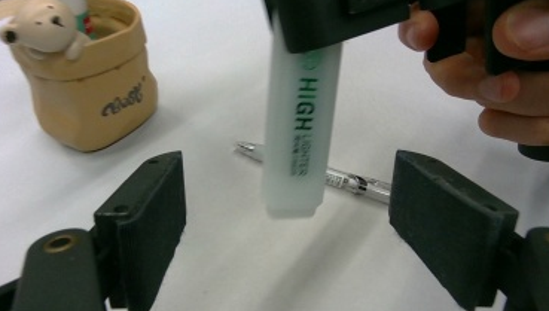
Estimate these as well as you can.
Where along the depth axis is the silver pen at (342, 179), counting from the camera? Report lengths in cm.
22.0
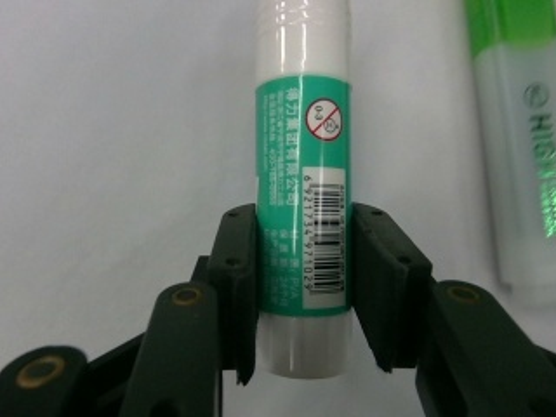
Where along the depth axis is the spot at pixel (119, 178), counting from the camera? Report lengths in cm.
13.4
